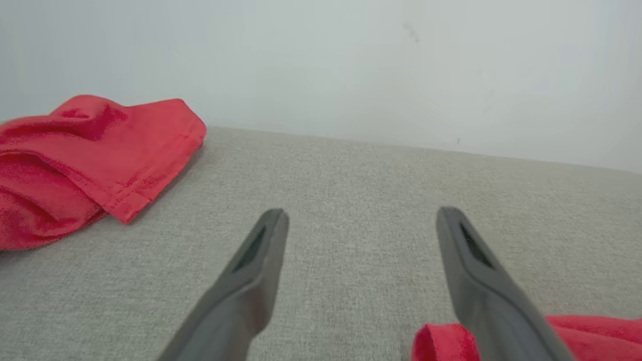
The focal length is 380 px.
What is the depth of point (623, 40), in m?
0.625
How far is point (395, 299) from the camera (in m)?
0.216
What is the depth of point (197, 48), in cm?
59.1
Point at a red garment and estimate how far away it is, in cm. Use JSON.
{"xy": [6, 190], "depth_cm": 19.9}
